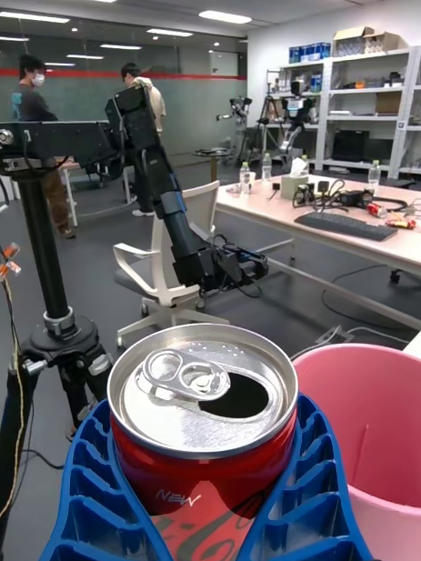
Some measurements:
Operator: What's the depth of pixel <378, 9> in this frame? Report lengths in metres. Answer in a sentence.
Robot: The camera is separated from pixel <378, 9> by 5.83 metres.
Operator: Where along the depth axis is pixel <151, 310>, counting from the camera? Report lengths in metres. Answer in a sentence.
Robot: The range from the camera to pixel <151, 310> is 2.39 metres.
Operator: What distance separates pixel <358, 186> from pixel <338, 37>? Report lengths in metres. Answer in a sentence.
Robot: Measured point to point, pixel <358, 186> and pixel <338, 37> are 5.52 metres apart.
Operator: Calculate the distance from pixel <378, 9> to pixel <356, 371>. Report lengths in metres. Answer in a sentence.
Robot: A straight line from pixel <378, 9> to pixel <356, 371> would be 7.59 metres long.
Operator: Tell me: pixel <195, 134> or pixel <139, 271>, which is nearer the camera? Answer in a sentence.
Robot: Between pixel <195, 134> and pixel <139, 271>, the lens is nearest to pixel <139, 271>.
Operator: Depth to pixel <338, 37>, please. Report lengths in metres. Answer in a sentence.
Robot: From where the picture was taken, pixel <338, 37> is about 6.12 metres away.
Operator: Is pixel <356, 371> farther from the camera than pixel <358, 186>? Write 1 for yes and 0 for no.
Robot: 0
Operator: In the actual world, pixel <139, 271> is how far from pixel <195, 134>? Report lengths in metres. Answer in a sentence.
Robot: Taking depth into account, pixel <139, 271> and pixel <195, 134> are 6.17 metres apart.
